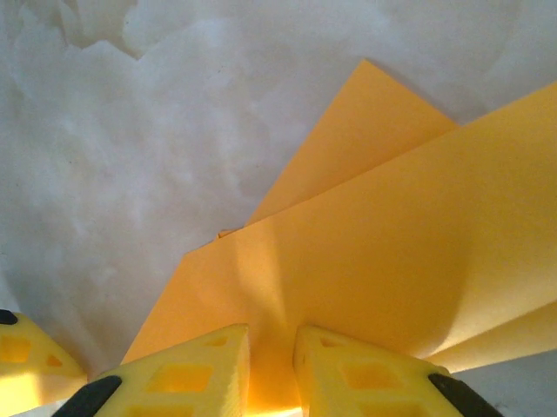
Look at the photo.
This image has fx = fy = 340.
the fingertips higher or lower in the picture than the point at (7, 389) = higher
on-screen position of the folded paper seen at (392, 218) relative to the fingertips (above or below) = above
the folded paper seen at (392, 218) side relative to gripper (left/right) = right
